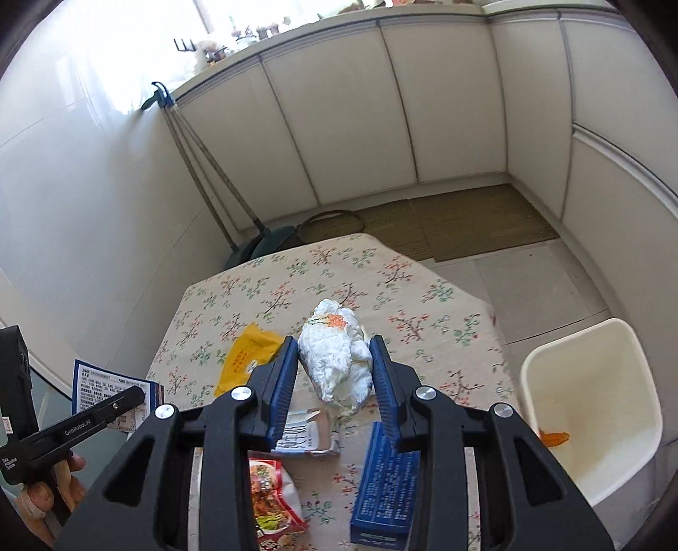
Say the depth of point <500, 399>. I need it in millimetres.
About 221 millimetres.

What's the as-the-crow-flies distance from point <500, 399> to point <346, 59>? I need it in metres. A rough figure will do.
The distance is about 0.93 metres.

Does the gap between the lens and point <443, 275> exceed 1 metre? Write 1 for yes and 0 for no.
0

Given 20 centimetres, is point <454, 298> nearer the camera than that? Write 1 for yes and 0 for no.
0

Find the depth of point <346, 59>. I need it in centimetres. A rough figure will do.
Somewhere near 61 centimetres.

